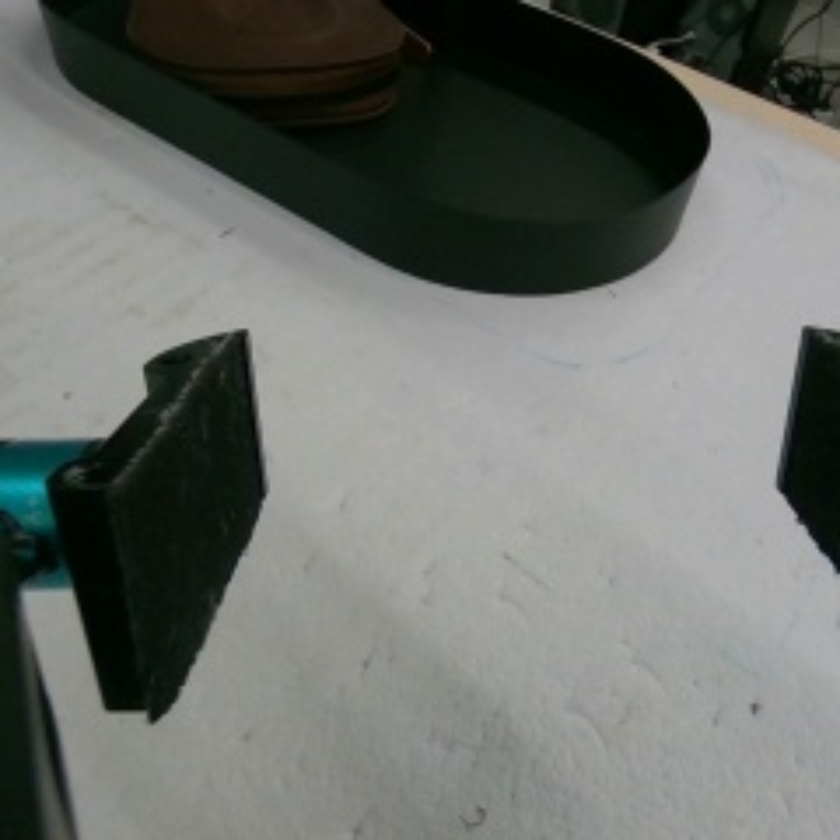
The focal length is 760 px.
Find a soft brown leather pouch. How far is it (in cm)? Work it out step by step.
Location: (295, 57)
Edges: (162, 63), (400, 63)
Apparent size = 400 − 162 = 238 px
True size ≈ 9.2 cm
Distance from the camera = focal length × true size ÷ apparent size = 760 × 9.2 ÷ 238 = 29.4 cm
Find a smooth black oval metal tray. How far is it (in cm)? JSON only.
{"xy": [509, 187], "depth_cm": 29.6}
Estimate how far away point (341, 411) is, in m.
0.212
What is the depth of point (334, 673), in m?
0.164
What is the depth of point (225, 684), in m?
0.160
